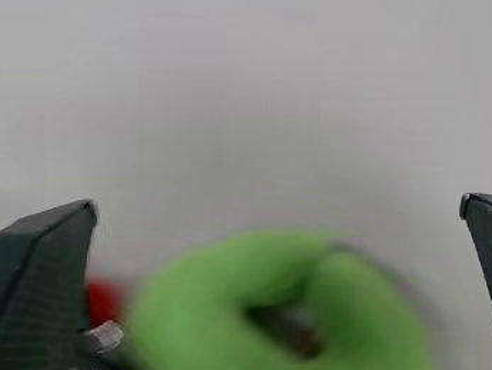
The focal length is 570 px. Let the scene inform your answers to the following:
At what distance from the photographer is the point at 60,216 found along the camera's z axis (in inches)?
3.44

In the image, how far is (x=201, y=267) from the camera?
14.7 centimetres

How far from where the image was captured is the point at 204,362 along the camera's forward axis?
13.5cm

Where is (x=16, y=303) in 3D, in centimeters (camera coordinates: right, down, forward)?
(-2.8, 1.4, 6.7)

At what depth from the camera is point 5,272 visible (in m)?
0.069

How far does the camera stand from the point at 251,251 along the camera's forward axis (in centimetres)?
15.0

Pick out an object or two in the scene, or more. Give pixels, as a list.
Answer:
- green tag (287, 343)

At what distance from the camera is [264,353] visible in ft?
0.446

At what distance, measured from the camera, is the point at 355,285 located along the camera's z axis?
145 millimetres

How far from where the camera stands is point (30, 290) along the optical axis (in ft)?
0.235
